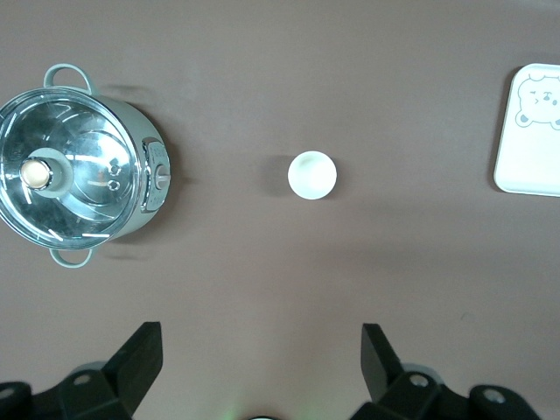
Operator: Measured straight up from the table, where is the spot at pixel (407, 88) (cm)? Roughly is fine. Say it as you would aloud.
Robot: zero centimetres
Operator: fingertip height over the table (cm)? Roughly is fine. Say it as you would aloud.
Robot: forty-eight centimetres
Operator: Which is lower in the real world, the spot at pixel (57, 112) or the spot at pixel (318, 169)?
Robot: the spot at pixel (318, 169)
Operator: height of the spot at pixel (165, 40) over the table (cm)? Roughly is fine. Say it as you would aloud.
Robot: zero centimetres
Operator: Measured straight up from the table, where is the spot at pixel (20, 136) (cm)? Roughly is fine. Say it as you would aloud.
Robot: eleven centimetres
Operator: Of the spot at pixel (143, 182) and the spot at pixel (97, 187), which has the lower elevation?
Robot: the spot at pixel (97, 187)
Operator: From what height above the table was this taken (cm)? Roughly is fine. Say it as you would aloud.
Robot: sixty-three centimetres
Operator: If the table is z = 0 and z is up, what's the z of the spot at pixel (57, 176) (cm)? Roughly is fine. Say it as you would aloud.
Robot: eighteen centimetres
